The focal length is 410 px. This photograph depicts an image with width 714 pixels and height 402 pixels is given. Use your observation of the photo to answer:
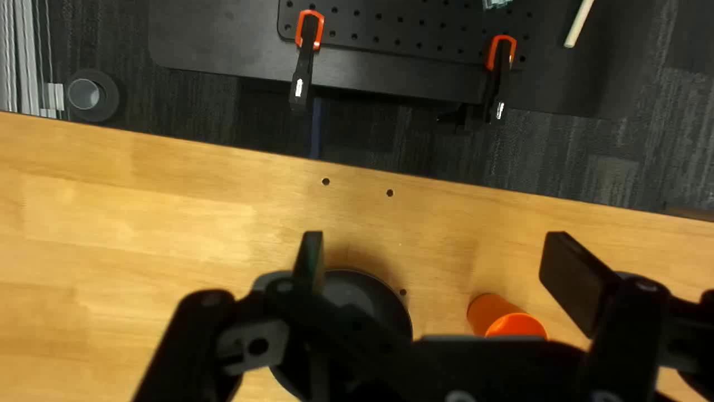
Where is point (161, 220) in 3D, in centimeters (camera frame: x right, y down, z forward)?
(-24.2, 2.1, 50.1)

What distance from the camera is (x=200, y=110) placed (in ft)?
3.990

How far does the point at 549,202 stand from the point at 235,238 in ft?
1.312

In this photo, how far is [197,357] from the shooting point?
0.087 meters

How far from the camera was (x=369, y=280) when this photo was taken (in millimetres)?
469

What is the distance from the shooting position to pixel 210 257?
511mm

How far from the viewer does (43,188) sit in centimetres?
48.9

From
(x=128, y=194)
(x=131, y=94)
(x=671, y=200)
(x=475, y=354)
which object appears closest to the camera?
(x=475, y=354)

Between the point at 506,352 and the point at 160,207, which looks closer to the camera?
the point at 506,352

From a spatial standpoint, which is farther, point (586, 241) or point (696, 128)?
point (696, 128)

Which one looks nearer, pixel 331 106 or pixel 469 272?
pixel 469 272

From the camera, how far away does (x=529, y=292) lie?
0.540 m

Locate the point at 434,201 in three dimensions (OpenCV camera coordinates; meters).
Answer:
(0.094, -0.002, 0.514)

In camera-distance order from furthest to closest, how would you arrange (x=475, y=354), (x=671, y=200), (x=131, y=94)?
(x=671, y=200), (x=131, y=94), (x=475, y=354)

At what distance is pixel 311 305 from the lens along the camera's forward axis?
0.341 feet

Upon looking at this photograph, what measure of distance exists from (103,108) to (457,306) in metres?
1.171

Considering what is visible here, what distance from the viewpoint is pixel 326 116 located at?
4.048 ft

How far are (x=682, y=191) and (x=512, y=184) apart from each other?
0.563 meters

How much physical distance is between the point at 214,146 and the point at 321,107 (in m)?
0.772

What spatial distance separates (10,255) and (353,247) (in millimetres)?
417

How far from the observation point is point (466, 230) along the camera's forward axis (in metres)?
0.522

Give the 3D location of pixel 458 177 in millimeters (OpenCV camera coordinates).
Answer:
(313, -81, 1288)

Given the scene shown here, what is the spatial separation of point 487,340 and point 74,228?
1.805 feet
